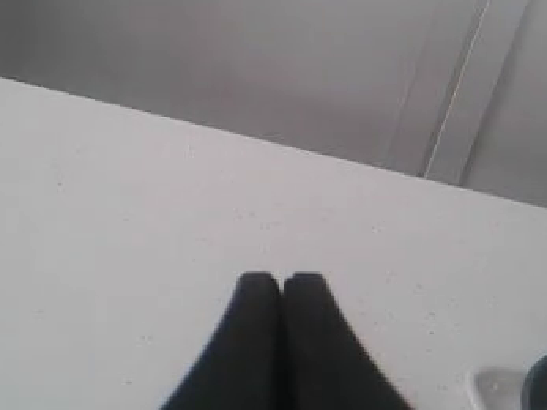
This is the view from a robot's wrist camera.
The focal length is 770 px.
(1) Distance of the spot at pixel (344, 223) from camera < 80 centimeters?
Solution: yep
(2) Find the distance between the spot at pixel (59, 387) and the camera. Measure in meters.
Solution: 0.398 meters
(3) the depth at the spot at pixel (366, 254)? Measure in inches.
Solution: 23.3 inches
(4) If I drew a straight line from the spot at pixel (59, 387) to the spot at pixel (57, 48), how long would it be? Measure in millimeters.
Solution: 788 millimeters
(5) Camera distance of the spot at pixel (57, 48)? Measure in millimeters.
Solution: 1092 millimeters
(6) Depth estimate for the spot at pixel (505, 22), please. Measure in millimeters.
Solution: 1051 millimeters
